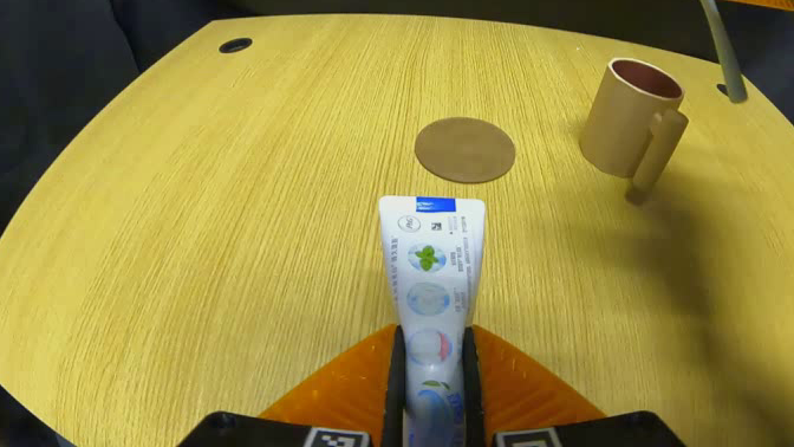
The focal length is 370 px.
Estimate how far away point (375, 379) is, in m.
0.101
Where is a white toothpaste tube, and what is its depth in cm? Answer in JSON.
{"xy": [430, 227], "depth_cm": 14.3}
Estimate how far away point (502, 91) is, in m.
0.391
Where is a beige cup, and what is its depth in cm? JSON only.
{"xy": [636, 123], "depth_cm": 26.8}
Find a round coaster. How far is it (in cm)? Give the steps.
Position in the image: (462, 147)
Edges: (415, 150), (514, 150)
Apparent size = 514 - 415 = 99 px
Real size: about 8.5 cm
Distance from the camera = focal length * real size / apparent size = 370 * 8.5 / 99 = 31.8 cm
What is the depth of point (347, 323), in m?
0.200
